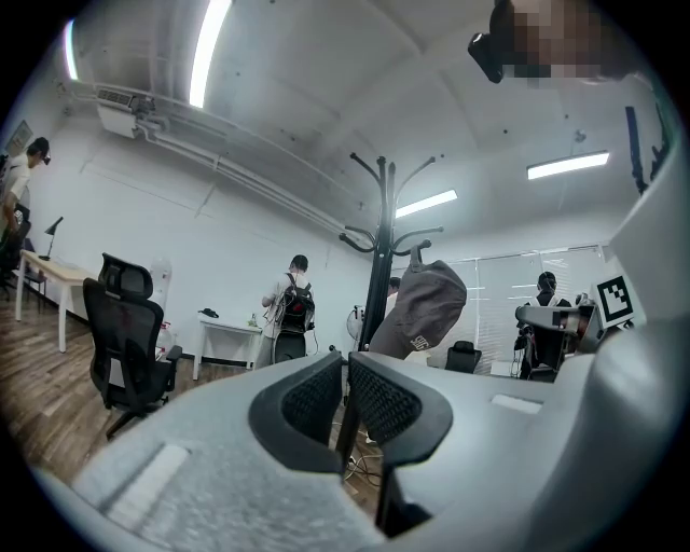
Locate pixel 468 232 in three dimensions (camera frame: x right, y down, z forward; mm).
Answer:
(2570, -853, 2829)

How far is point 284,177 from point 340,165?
3.682 ft

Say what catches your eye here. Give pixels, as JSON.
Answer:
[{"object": "grey cap", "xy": [422, 308]}]

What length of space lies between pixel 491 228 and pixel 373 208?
8.716ft

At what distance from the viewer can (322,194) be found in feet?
10.478

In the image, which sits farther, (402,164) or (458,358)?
(402,164)

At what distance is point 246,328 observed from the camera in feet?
6.362

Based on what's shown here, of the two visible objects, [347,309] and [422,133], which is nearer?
[422,133]

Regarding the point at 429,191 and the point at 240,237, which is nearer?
the point at 240,237

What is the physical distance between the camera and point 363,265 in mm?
4251

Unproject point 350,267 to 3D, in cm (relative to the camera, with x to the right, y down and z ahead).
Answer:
(17.3, -13.9, 394.8)

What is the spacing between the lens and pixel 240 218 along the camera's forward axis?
240.6cm

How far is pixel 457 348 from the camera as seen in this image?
2109 millimetres

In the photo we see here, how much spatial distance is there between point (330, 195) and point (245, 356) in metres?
3.498

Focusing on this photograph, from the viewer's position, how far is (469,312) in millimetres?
2340

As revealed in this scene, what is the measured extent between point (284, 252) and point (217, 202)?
1455 mm

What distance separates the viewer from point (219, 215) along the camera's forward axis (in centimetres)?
217.7

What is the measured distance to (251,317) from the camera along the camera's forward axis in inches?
90.94
